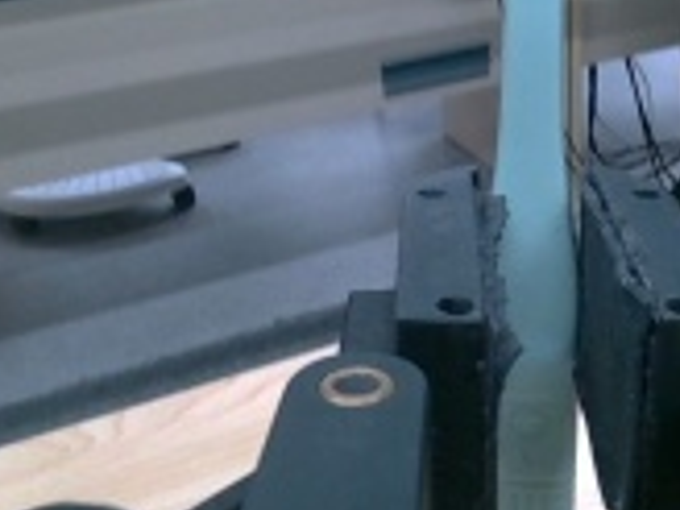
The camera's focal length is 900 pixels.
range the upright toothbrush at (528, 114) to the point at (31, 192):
2.05 m.
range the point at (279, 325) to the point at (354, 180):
0.60 m.
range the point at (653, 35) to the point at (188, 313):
1.04 m.
